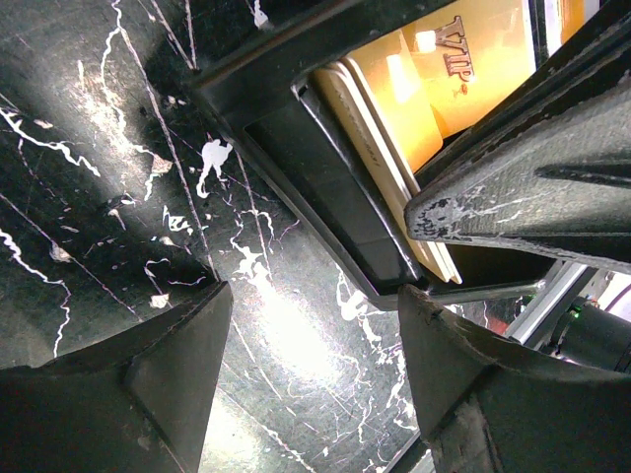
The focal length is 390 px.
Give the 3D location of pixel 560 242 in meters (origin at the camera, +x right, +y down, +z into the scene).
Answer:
(0.062, 0.001, 0.097)

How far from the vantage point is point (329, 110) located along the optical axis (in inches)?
4.04

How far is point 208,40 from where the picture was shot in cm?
11.6

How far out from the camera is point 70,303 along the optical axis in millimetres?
121

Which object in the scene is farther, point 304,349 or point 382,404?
point 382,404

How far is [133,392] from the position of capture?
0.233 ft

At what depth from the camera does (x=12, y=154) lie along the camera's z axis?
99mm

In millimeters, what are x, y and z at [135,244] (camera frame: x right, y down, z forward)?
(-60, 2, 126)

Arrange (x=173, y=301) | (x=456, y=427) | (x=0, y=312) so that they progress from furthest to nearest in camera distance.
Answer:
1. (x=173, y=301)
2. (x=0, y=312)
3. (x=456, y=427)

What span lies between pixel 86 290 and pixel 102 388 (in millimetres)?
74

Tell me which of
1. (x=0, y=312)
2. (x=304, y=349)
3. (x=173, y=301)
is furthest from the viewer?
(x=304, y=349)

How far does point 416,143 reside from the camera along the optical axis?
0.168 meters

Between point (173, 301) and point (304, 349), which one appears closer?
point (173, 301)

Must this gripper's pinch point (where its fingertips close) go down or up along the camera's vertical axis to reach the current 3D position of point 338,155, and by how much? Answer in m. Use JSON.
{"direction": "up", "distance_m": 0.044}

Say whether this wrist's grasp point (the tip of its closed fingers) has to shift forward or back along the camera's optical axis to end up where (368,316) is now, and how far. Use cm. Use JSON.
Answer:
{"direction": "forward", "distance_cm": 6.7}

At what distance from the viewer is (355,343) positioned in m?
0.218

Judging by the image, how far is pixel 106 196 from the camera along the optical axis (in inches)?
4.56

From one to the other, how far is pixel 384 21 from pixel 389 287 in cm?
10.6

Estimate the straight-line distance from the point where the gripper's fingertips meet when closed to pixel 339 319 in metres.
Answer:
0.059

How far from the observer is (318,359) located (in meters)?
0.204

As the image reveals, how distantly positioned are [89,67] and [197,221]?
55mm

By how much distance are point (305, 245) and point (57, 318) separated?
0.094 metres

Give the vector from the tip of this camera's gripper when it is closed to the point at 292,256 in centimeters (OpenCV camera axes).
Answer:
(-0.9, -1.2, 1.8)

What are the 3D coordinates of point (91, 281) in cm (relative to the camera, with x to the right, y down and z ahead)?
(-7.2, 1.3, 12.2)

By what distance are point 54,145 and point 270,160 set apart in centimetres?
5.9

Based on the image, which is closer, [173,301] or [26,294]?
[26,294]

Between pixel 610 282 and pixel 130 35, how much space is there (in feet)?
1.774
